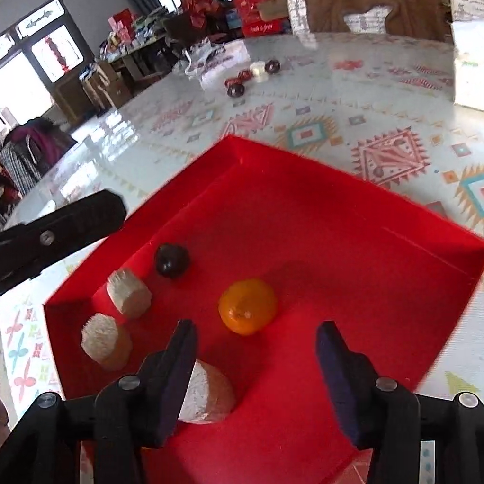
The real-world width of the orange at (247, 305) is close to 0.032m.
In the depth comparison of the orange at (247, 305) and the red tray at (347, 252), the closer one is the orange.
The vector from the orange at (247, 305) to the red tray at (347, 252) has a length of 0.077m.
